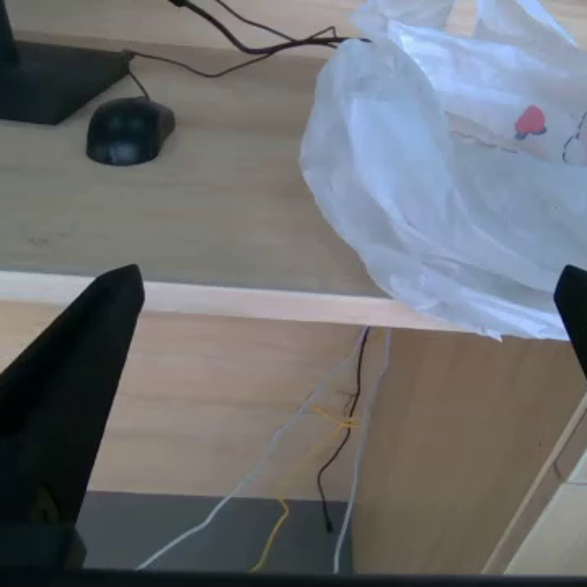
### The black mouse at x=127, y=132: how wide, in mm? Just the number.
58

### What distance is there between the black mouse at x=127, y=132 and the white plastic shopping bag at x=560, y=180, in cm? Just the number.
28.5

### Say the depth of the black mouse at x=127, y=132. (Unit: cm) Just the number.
36.2

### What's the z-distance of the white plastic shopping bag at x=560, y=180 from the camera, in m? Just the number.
0.191

